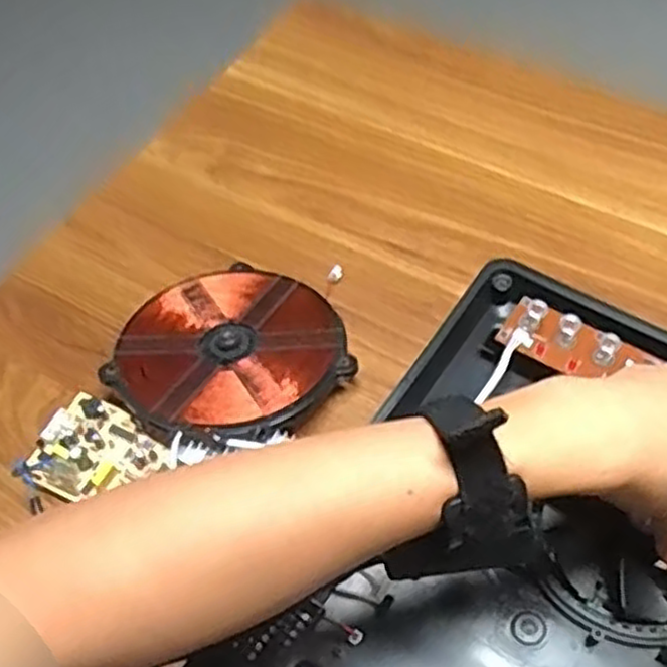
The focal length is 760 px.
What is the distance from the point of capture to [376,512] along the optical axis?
0.906 feet

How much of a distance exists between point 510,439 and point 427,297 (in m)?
0.291

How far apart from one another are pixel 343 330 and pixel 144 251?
18.3 centimetres

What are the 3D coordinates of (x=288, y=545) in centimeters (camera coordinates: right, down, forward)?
(-1.7, 7.8, 26.8)

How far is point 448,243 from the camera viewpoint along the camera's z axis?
2.015ft

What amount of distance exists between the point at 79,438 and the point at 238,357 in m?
0.118

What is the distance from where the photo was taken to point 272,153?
2.240ft

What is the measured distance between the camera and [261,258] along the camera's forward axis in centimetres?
60.5

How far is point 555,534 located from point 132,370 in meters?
0.299

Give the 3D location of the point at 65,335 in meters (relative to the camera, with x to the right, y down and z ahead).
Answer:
(-0.200, 0.004, 0.579)

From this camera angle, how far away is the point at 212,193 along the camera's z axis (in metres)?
0.647

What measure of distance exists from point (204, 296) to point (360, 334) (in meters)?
0.118

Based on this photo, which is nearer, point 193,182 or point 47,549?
point 47,549

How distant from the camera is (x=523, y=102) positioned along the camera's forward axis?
2.266ft

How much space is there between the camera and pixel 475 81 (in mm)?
710

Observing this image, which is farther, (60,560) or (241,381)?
(241,381)

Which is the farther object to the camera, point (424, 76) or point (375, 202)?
point (424, 76)

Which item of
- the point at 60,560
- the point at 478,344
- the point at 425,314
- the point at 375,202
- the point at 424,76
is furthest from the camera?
the point at 424,76

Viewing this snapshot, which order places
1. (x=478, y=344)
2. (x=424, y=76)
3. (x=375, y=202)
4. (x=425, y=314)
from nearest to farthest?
(x=478, y=344) < (x=425, y=314) < (x=375, y=202) < (x=424, y=76)

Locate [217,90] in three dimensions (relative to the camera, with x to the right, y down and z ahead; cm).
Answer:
(-10.3, -21.2, 73.3)

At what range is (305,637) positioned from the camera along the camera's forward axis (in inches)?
15.93

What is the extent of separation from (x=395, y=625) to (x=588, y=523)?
0.126 meters

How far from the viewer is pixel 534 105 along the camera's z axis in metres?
0.688
